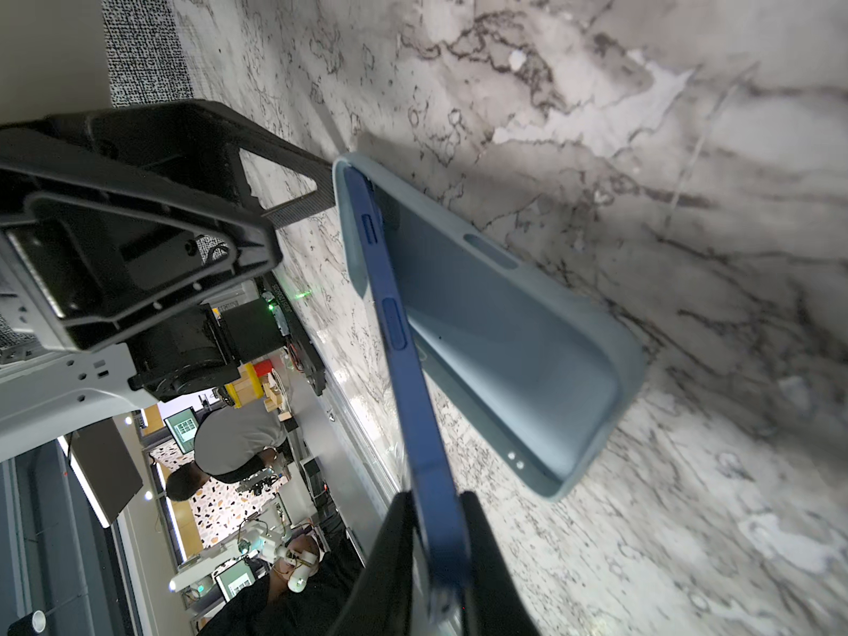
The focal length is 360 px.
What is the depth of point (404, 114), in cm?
13.0
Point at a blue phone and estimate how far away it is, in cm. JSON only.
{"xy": [440, 516], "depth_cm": 7.2}
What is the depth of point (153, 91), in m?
0.469
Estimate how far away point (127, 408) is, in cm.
35.4
